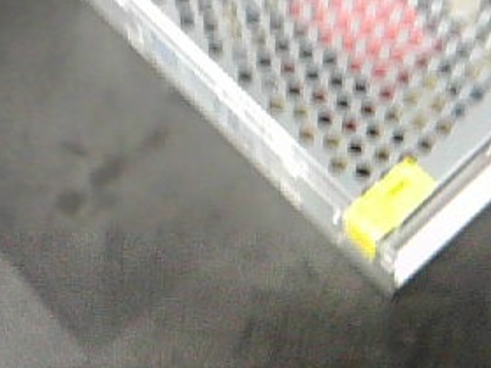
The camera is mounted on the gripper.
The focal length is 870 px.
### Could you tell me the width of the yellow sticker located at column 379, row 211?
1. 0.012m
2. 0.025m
1.

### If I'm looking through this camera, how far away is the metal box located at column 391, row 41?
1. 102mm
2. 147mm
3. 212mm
3.

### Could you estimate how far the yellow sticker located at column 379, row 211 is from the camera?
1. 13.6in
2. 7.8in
2.

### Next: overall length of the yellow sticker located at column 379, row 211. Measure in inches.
0.9in

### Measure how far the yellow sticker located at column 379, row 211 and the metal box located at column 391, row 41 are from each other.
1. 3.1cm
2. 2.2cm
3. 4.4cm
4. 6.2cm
3.

